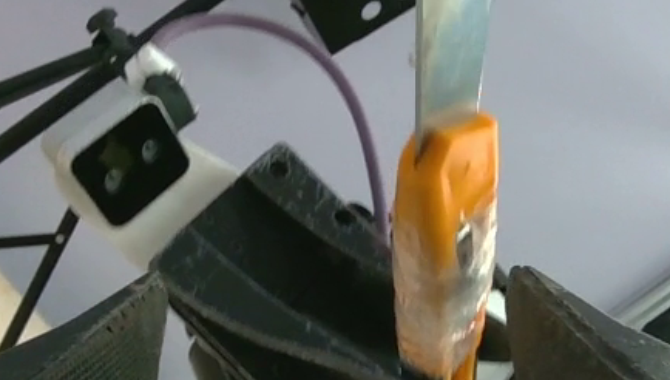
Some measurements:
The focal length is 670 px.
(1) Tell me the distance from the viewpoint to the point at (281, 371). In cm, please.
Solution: 24.1 centimetres.
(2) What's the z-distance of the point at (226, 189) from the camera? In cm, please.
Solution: Looks like 27.6 centimetres.
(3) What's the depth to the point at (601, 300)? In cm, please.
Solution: It's roughly 95.1 centimetres from the lens.
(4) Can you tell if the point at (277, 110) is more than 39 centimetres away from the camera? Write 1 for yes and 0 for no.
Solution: 1
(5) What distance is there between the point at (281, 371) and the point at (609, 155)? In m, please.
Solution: They're about 0.761 metres apart.
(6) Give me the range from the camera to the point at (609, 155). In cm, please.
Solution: The point at (609, 155) sits about 88.7 centimetres away.
